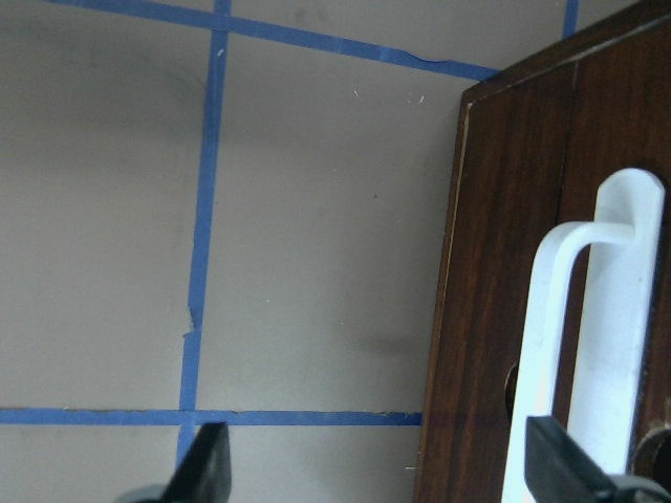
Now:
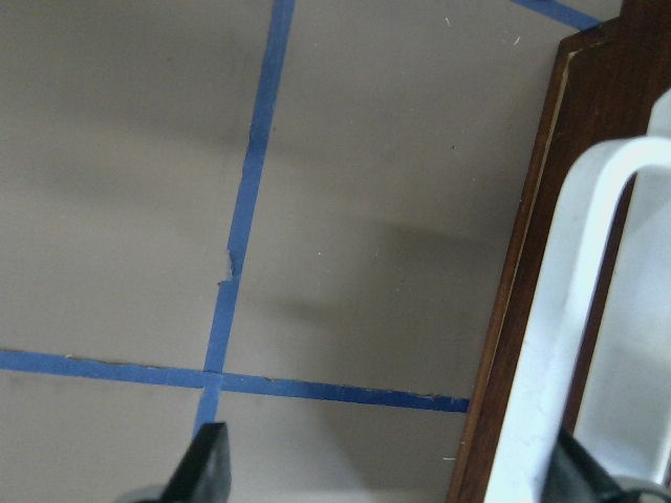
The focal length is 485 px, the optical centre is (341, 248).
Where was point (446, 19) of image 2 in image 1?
[354, 91]
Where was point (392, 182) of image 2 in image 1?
[325, 233]
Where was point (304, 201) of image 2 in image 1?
[249, 259]
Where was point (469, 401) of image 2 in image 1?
[421, 415]
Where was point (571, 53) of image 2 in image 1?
[469, 104]
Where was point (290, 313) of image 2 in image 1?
[249, 354]
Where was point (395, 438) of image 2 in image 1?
[358, 454]
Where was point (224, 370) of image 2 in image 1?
[197, 407]
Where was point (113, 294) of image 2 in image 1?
[97, 354]
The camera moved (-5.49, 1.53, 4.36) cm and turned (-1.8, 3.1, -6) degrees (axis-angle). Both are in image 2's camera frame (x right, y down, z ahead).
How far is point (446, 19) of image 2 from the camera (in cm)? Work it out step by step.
Match in image 1: (354, 91)
Lens distortion: small
Without the rotation = (354, 91) rotated by (1.8, -3.1, 6) degrees = (345, 75)
Parallax in x = 345 - 446 = -101 px
Pixels from centre = 345 - 341 = 4 px
Depth = (focal length * move right - pixels from centre * move ahead) / parallax = (485 * (-5.49) - 4 * 4.36) / (-101) = (-2662.65 - 17.44) / (-101) = -2680.09 / (-101) = 26.5 cm
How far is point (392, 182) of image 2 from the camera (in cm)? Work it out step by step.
Match in image 1: (325, 233)
Lens distortion: small
Without the rotation = (325, 233) rotated by (1.8, -3.1, 6) degrees = (301, 215)
Parallax in x = 301 - 392 = -91 px
Pixels from centre = 301 - 341 = -40 px
Depth = (focal length * move right - pixels from centre * move ahead) / parallax = (485 * (-5.49) - (-40) * 4.36) / (-91) = (-2662.65 - (-174.4)) / (-91) = -2488.25 / (-91) = 27.3 cm
